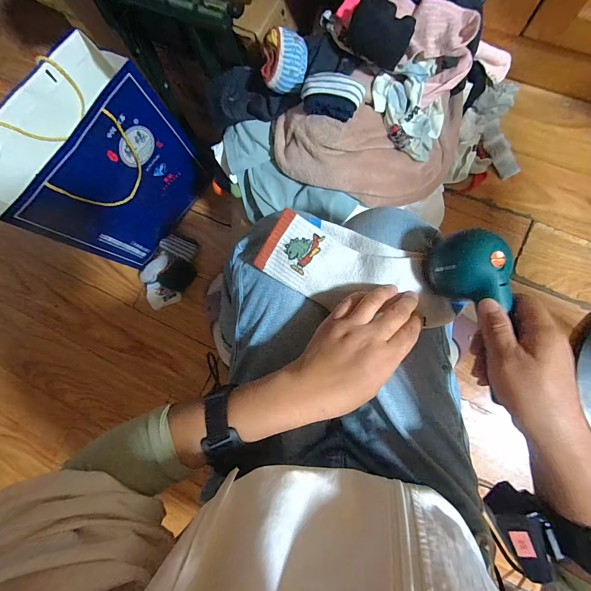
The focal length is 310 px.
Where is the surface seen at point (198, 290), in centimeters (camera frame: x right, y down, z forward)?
(-25.3, -1.4, 80.3)

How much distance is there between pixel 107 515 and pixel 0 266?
0.953m

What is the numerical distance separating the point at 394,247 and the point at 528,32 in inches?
28.71

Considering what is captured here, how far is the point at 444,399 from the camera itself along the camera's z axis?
1.146ft

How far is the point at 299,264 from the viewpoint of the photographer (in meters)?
0.331

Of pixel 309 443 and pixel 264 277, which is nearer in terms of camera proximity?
pixel 264 277

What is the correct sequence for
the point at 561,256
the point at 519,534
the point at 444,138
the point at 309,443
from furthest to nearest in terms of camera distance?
the point at 561,256
the point at 444,138
the point at 309,443
the point at 519,534

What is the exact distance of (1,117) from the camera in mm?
499

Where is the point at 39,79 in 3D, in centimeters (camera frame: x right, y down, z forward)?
(-41.9, -35.4, 50.4)

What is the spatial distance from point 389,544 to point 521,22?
3.141 feet

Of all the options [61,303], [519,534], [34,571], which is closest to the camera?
[34,571]

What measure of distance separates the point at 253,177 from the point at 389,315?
38.0 cm

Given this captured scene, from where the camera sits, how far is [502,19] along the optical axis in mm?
665

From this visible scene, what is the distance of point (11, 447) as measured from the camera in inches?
31.14

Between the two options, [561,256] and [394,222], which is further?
[561,256]

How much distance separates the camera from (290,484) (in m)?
0.237

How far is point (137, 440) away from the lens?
27.8 cm

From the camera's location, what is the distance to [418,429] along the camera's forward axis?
1.094 ft

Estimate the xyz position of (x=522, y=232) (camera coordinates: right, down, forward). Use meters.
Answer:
(0.531, -0.146, 0.719)

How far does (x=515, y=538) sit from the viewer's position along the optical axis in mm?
242

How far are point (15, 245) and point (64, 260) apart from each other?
137mm

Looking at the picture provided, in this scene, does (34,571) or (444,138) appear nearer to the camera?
(34,571)

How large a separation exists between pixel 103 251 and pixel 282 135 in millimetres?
466
